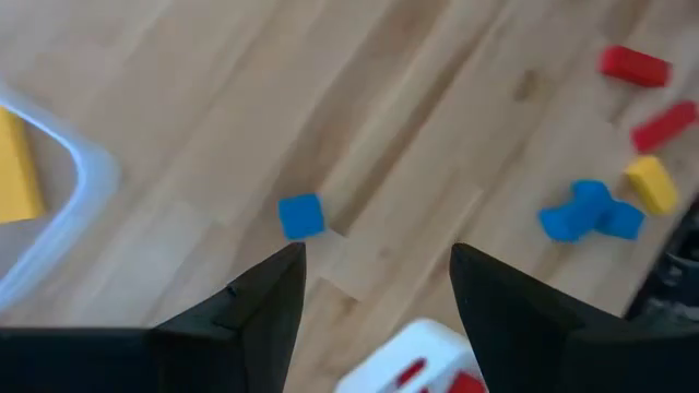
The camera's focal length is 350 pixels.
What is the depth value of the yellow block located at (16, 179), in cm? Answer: It's roughly 23.9 cm from the lens.
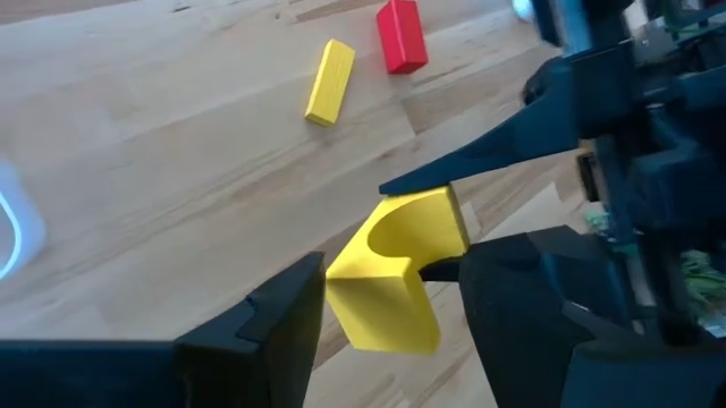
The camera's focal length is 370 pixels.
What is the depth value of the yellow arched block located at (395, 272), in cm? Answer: It's roughly 10.9 cm from the lens.
